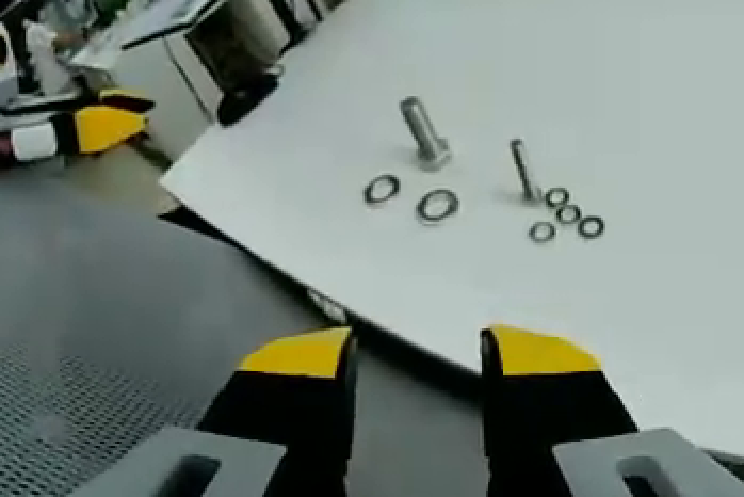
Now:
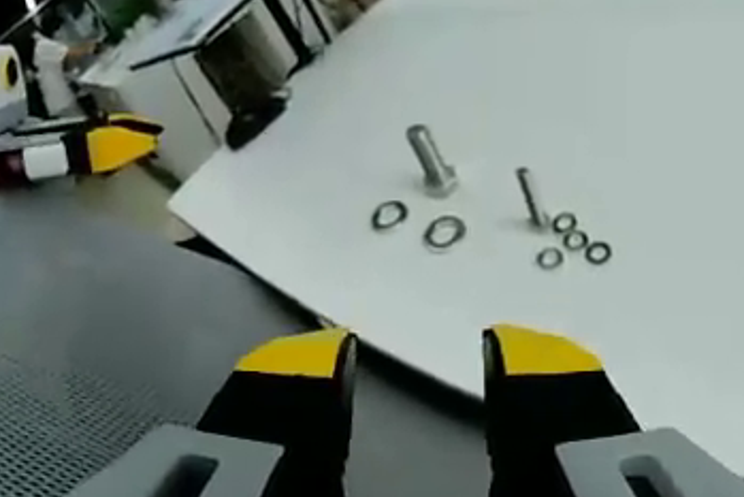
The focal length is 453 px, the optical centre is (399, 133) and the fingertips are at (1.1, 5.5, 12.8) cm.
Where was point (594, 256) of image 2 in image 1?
[587, 230]
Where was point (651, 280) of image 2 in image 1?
[641, 257]
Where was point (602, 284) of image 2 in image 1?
[594, 259]
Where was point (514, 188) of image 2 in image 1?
[508, 161]
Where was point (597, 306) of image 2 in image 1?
[590, 281]
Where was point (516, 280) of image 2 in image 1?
[509, 254]
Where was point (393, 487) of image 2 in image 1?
[388, 470]
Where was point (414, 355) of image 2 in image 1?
[405, 329]
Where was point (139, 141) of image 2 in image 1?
[129, 121]
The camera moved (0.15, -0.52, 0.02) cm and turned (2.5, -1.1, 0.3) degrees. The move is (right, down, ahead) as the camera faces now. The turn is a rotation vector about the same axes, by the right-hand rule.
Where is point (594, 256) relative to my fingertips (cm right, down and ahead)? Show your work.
Same point in image 1: (587, 230)
Lens distortion: too large to triangulate
Depth ≈ 28.9 cm
Right of the camera ≈ 13.7 cm
Down from the camera ≈ 8.7 cm
Offset = (right, down, depth) - fingertips = (13.7, 8.7, 28.9) - (1.1, 5.5, 12.8) = (12.6, 3.2, 16.1) cm
Between the fingers? no
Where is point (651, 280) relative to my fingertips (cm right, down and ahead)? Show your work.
Same point in image 1: (641, 257)
Lens distortion: too large to triangulate
Depth ≈ 25.4 cm
Right of the camera ≈ 16.6 cm
Down from the camera ≈ 9.7 cm
Offset = (right, down, depth) - fingertips = (16.6, 9.7, 25.4) - (1.1, 5.5, 12.8) = (15.5, 4.2, 12.6) cm
Between the fingers? no
